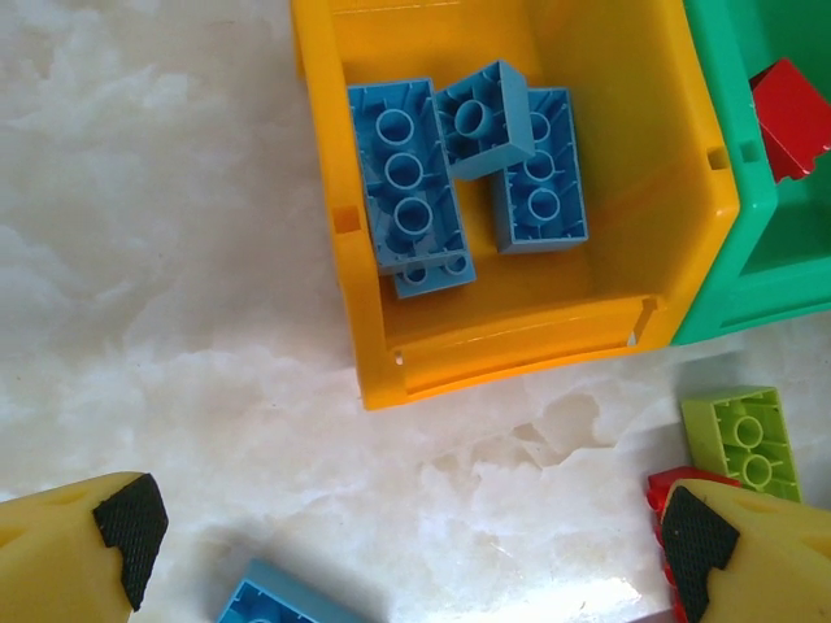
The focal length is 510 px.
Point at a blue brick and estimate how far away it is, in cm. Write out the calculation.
Location: (483, 110)
Edges: (477, 73), (497, 170)
Apparent size = √((497 - 477)² + (170 - 73)²) = 99 px
True size ≈ 3.6 cm
Depth = focal length × true size / apparent size = 510 × 3.6 / 99 = 18.5 cm
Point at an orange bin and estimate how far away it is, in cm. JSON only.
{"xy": [610, 297], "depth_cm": 18.1}
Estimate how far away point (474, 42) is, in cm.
22.9
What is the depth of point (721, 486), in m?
0.086
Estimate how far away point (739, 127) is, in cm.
15.3
